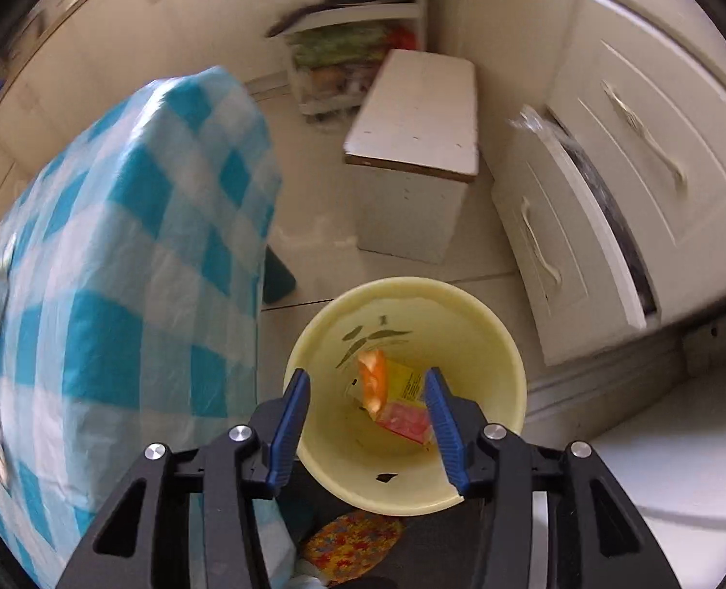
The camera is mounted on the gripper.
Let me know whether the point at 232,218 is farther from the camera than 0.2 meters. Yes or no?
yes
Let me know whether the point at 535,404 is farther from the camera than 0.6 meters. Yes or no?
no
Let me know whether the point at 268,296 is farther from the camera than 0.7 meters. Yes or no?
no
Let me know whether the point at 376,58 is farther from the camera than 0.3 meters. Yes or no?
yes
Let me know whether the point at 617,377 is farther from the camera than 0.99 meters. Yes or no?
no
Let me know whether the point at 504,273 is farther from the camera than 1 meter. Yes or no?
no
